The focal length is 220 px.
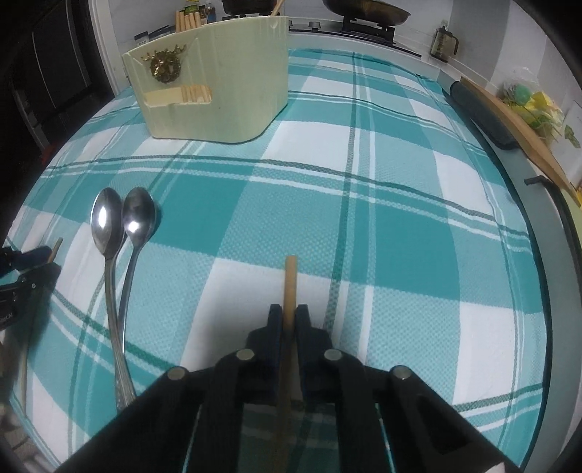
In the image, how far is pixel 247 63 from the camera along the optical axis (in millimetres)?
133

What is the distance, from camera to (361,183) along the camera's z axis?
0.568 ft

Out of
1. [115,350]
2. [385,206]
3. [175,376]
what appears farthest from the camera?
[385,206]

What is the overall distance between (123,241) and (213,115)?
5.42 inches

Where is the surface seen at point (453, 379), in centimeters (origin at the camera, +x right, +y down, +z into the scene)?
(11.0, 8.5, 9.9)

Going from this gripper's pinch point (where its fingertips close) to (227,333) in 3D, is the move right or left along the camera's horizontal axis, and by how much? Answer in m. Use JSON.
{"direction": "left", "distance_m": 0.036}

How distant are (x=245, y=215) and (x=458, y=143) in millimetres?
313

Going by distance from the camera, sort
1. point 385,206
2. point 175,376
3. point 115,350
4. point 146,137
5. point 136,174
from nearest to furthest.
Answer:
point 175,376
point 115,350
point 385,206
point 136,174
point 146,137

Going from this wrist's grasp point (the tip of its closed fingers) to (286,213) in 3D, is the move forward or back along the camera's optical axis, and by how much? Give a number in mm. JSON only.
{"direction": "forward", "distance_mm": 29}

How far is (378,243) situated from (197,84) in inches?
7.84

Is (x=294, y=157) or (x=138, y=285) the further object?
(x=294, y=157)

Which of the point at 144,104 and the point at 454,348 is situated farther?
the point at 144,104

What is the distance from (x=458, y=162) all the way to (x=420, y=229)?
14.6 centimetres

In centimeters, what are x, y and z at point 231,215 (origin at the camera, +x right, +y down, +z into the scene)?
(-4.1, -2.6, 15.8)

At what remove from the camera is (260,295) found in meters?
0.131

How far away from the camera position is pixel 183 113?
0.175 m

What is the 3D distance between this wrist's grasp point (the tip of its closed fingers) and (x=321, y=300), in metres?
0.020

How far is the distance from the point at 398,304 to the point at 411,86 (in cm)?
47.6

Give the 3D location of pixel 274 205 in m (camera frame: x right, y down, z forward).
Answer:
(-0.010, -0.034, 0.162)

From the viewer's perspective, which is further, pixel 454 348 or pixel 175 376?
pixel 454 348

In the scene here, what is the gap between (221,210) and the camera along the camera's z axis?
6.31 inches

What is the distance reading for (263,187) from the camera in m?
0.171

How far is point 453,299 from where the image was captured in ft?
0.411

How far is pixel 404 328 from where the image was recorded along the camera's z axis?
11.9 cm

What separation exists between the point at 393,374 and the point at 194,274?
4.94 inches

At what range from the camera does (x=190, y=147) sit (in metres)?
0.200

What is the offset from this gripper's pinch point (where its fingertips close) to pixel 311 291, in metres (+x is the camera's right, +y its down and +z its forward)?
(0.013, -0.013, 0.003)
